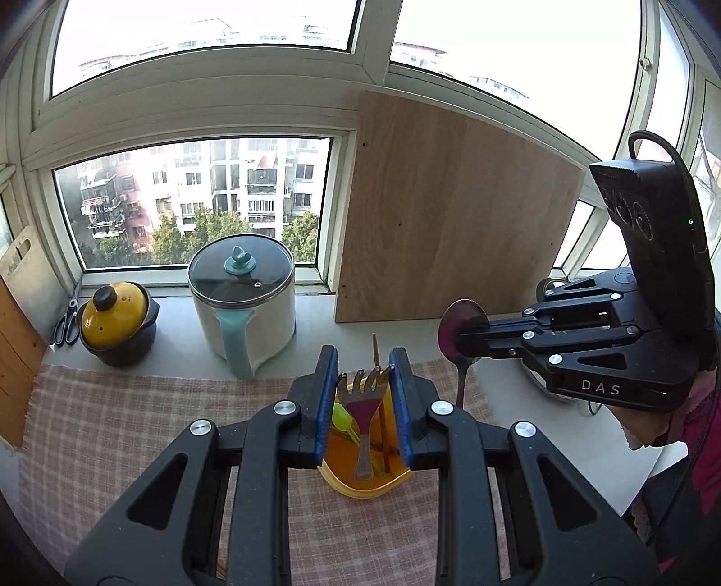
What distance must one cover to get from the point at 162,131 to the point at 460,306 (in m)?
0.463

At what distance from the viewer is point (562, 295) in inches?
6.04

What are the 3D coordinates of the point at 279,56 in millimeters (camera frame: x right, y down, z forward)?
(-115, -318, 278)

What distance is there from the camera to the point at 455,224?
477mm

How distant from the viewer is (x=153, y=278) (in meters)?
0.496

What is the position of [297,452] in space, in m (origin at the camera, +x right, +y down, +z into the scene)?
(-0.018, 0.046, 0.065)

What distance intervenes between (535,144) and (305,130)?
0.429m

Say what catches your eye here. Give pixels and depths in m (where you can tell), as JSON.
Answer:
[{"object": "yellow bin", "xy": [361, 487]}, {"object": "metal fork", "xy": [364, 408], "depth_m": 0.113}]

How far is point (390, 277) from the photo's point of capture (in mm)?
508

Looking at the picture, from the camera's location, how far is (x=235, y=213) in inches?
19.55

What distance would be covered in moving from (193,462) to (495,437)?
3.27 inches

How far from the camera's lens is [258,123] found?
1.108ft

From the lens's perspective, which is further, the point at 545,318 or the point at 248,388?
the point at 248,388

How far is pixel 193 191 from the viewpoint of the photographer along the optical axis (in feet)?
1.445

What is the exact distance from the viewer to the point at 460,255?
51.7cm

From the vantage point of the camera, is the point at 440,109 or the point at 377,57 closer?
the point at 377,57

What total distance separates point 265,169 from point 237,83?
0.183m

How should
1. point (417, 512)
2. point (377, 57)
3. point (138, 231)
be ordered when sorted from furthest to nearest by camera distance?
point (138, 231) > point (377, 57) > point (417, 512)
